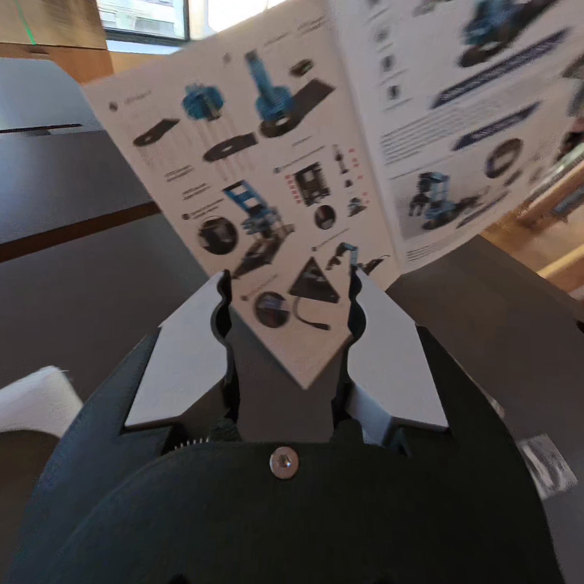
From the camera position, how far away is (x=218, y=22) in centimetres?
296.8

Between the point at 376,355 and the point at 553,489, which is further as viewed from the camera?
the point at 553,489

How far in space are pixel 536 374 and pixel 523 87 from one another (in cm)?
30.1

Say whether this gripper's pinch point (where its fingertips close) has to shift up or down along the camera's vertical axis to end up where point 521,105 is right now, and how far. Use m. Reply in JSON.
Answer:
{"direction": "up", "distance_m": 0.141}

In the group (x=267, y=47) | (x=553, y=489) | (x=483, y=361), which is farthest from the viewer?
(x=483, y=361)

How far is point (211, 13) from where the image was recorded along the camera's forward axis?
2.847m

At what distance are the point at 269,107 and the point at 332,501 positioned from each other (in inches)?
7.09

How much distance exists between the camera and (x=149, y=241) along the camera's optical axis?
24.8 cm

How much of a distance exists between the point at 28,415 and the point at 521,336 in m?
0.498

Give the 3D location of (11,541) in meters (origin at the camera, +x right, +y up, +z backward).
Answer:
(-0.139, -0.124, -0.122)

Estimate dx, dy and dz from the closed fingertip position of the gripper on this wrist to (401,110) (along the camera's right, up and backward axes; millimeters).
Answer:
(78, 114, -20)

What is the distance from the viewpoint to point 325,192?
17.6cm

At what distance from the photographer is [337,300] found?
0.672 feet

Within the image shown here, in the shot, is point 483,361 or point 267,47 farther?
point 483,361

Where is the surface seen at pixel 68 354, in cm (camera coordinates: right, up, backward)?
(-15.9, -4.5, -17.5)

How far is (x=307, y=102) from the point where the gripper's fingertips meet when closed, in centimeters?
10.5

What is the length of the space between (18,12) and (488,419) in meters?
2.920

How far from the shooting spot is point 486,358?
0.938 ft

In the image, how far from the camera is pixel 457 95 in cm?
18.2

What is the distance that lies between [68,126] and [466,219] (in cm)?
135.7

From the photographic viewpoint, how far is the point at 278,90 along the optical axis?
0.145 meters

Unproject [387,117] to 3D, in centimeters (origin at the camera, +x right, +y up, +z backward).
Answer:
(6.8, 12.3, -17.3)

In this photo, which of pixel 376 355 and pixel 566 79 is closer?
pixel 376 355

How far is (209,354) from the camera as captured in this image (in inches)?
3.14

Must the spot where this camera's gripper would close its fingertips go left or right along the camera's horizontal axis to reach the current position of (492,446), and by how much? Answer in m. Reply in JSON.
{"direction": "right", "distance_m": 0.046}

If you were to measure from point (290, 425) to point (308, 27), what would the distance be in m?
0.264

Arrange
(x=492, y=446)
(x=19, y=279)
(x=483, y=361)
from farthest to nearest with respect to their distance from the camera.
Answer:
(x=483, y=361)
(x=19, y=279)
(x=492, y=446)
